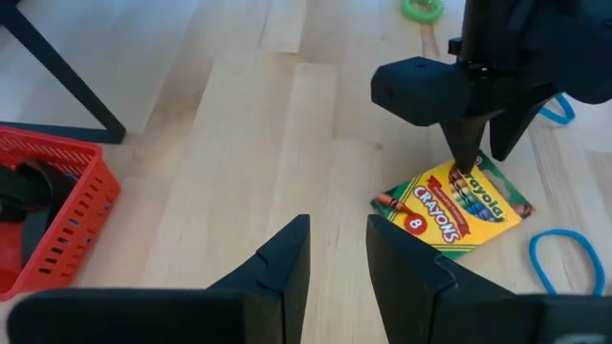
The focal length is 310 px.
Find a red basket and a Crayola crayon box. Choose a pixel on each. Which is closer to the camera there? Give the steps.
Red basket: pixel (48, 272), depth ~ 20.9 cm
Crayola crayon box: pixel (455, 208), depth ~ 25.0 cm
Compare the depths: 20.9 < 25.0
Closer: red basket
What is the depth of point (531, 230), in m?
0.249
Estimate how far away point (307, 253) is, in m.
0.087
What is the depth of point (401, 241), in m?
0.083
